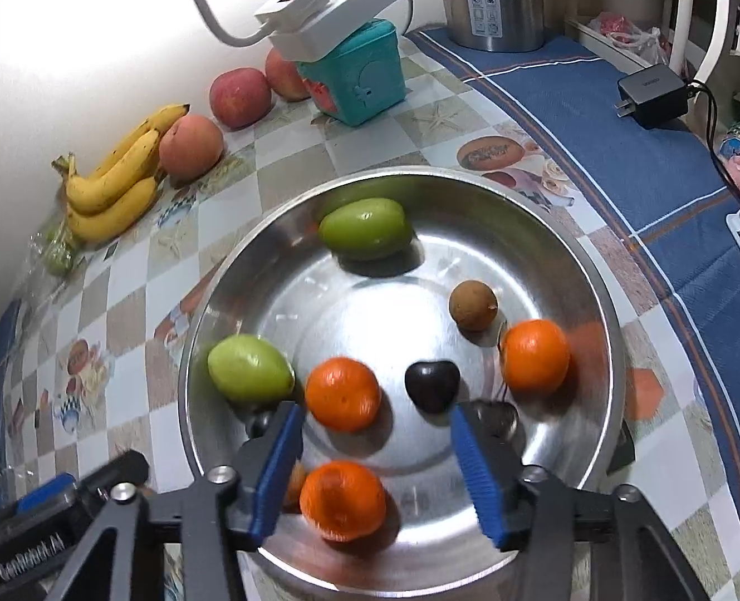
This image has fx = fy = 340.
Estimate the camera's range to the spot at pixel (130,307). Use meters. -> Relative to the camera, the spot at pixel (130,307) sits at a depth of 0.263 metres.
Estimate the camera's range to the spot at pixel (304,452). Use meters. -> Relative to the camera, the spot at pixel (304,452) sits at a depth of 0.172 metres.
Estimate the camera's range to the spot at pixel (422,409). Use meters. -> Relative to the camera, the spot at pixel (422,409) sits at a depth of 0.158 metres.
